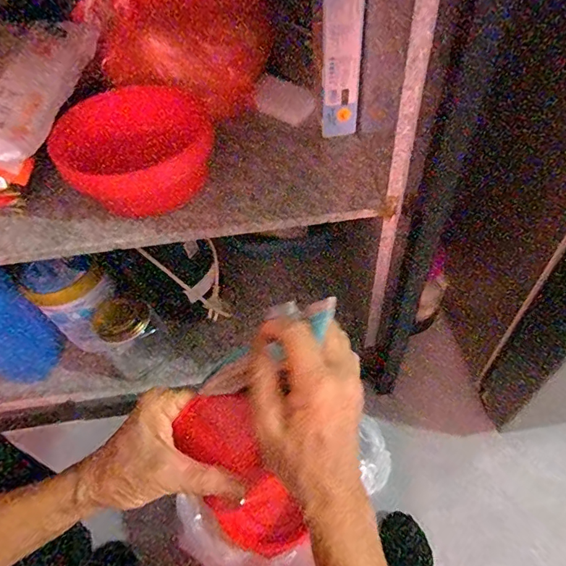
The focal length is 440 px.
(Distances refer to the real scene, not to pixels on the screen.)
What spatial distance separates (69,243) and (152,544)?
1.435 ft

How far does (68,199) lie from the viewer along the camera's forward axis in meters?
0.511

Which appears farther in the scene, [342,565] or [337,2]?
[337,2]

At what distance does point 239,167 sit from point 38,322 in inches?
17.64

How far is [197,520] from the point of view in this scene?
663 mm

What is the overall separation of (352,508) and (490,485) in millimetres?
597

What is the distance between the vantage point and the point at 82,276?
2.369 feet

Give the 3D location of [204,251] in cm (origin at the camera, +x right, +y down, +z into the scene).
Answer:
(-13.7, -5.7, 77.7)

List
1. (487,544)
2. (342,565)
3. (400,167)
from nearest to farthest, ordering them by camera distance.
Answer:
(342,565) → (400,167) → (487,544)

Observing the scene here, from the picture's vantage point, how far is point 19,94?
19.68 inches

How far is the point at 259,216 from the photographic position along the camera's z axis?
0.501 m

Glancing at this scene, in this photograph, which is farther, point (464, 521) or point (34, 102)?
point (464, 521)

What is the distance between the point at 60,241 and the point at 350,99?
0.384m

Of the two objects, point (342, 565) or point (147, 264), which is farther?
point (147, 264)

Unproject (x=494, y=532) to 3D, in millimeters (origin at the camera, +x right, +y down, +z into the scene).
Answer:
(341, 401, 707)

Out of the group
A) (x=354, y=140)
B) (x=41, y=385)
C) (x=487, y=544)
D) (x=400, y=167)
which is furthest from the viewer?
(x=41, y=385)

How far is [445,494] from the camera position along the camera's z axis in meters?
0.735

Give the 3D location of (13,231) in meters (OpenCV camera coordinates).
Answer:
(-0.309, -0.060, 0.518)

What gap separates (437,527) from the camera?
715 millimetres

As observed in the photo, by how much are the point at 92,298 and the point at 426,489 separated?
2.112ft

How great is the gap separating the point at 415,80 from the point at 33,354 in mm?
755

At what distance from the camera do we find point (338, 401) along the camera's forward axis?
10.61 inches

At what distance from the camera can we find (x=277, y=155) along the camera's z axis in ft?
1.821
